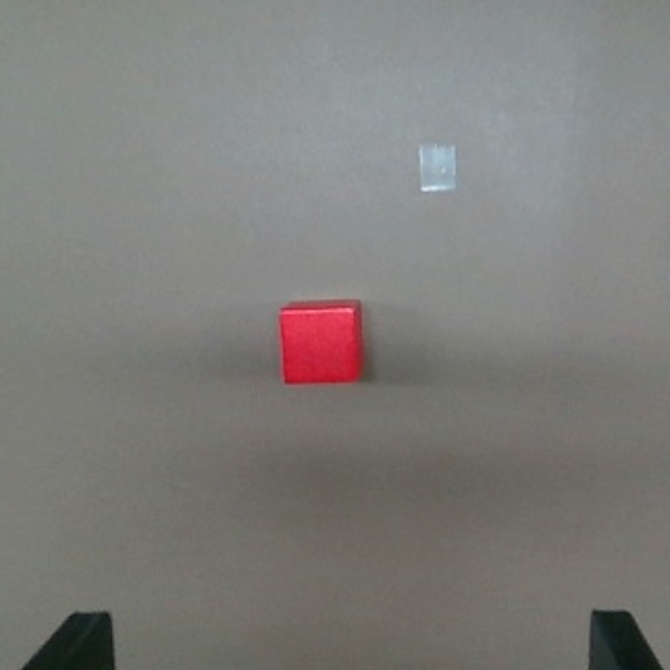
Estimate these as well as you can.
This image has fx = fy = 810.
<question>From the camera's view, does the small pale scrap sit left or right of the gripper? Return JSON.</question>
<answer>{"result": "right"}</answer>
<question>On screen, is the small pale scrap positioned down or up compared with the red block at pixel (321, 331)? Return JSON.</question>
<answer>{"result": "up"}</answer>
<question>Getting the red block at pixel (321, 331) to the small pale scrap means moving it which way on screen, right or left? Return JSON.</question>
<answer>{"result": "right"}</answer>
